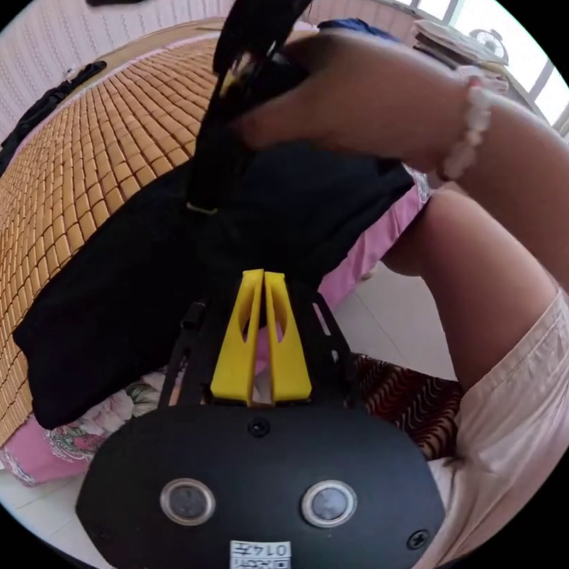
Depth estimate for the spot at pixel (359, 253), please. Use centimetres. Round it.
~25 cm
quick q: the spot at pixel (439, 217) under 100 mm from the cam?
nope
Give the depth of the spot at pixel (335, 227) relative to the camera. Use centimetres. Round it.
~22 cm
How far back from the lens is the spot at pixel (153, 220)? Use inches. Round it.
~7 in
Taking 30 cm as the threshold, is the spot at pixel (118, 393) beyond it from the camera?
nope
